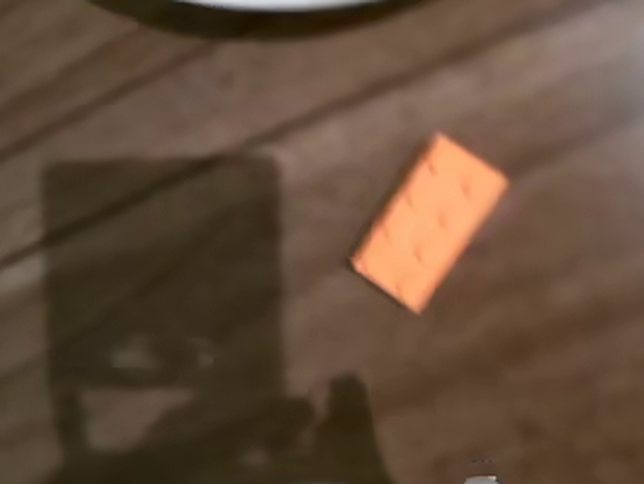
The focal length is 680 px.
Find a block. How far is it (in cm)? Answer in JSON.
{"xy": [427, 224], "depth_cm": 14.6}
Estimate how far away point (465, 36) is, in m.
0.154
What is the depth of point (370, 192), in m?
0.160
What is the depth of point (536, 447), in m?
0.152
